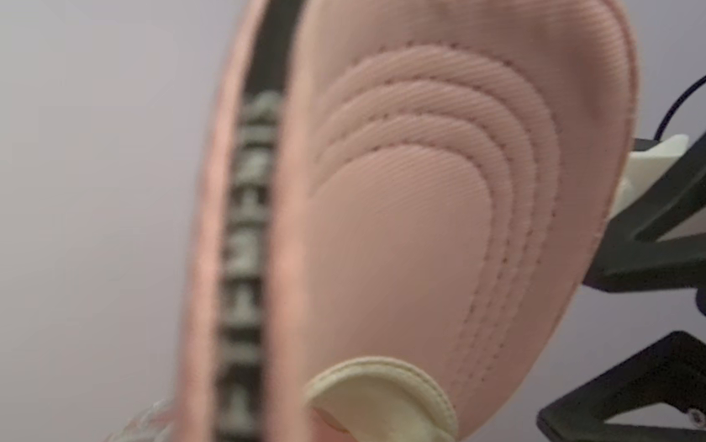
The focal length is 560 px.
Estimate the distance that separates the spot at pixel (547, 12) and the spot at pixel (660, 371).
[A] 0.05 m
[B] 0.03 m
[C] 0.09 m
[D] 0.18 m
D
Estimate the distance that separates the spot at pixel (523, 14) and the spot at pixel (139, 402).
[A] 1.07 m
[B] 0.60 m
B
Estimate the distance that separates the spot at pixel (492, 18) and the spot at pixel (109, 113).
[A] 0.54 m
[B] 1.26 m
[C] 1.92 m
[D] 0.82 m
A
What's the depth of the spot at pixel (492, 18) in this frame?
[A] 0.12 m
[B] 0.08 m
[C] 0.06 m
B
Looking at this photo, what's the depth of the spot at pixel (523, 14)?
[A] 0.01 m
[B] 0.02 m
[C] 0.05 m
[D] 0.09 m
D
